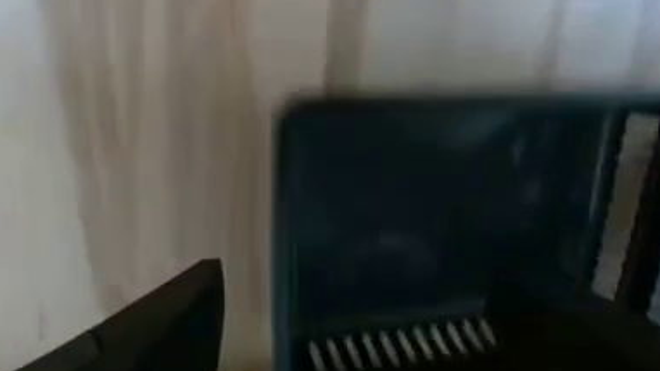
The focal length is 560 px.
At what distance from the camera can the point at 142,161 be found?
179 millimetres

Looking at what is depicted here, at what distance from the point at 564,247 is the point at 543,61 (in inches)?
3.11

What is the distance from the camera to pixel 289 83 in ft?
0.607

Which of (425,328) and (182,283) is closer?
(182,283)

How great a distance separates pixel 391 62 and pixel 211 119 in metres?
0.064

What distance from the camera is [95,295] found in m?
0.188

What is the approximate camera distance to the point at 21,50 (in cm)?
15.8

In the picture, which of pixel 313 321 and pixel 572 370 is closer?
pixel 572 370

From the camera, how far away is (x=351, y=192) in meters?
0.201

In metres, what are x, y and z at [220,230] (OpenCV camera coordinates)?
(-0.039, 0.016, 0.194)

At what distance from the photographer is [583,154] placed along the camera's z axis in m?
0.225

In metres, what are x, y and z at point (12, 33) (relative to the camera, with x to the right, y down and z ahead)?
(-0.091, -0.044, 0.156)

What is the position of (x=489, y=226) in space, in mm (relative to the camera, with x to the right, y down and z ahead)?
(63, 16, 224)

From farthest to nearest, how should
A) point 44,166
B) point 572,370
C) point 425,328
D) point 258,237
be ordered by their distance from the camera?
point 425,328 → point 258,237 → point 44,166 → point 572,370

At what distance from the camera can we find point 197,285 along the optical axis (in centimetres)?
9.2

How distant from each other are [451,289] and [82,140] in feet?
0.491

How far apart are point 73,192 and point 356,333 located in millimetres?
118

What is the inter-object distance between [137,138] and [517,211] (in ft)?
0.481

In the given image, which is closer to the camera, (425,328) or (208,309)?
(208,309)

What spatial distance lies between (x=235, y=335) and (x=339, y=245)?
0.052 meters

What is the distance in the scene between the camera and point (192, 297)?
0.280ft

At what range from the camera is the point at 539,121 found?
8.43 inches

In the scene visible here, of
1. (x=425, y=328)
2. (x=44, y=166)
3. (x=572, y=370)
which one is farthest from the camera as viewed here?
(x=425, y=328)
